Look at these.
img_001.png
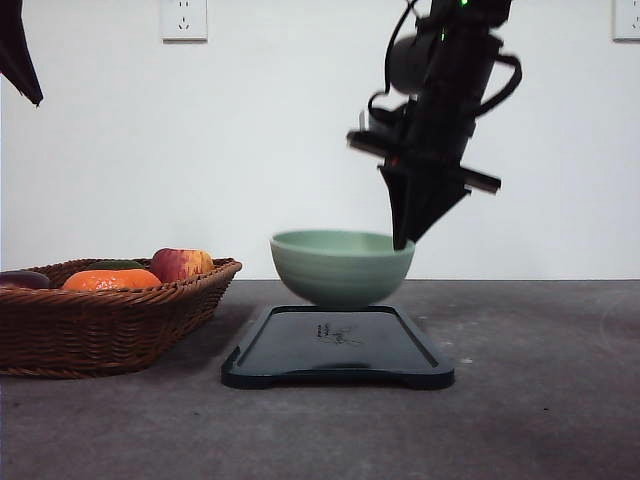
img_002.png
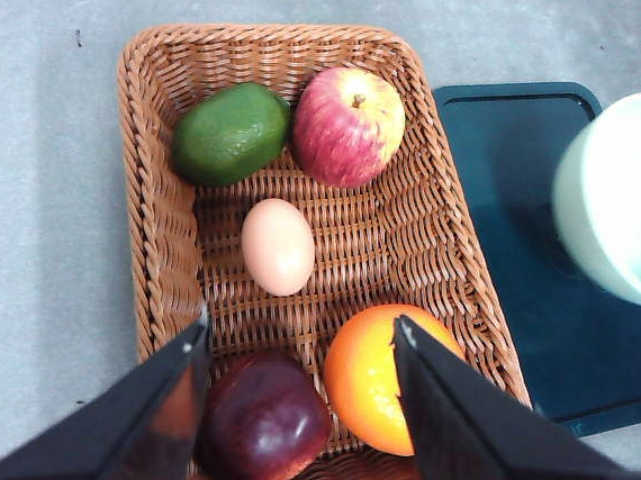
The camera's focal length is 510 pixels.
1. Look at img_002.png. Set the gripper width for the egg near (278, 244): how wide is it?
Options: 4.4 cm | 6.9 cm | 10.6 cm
4.4 cm
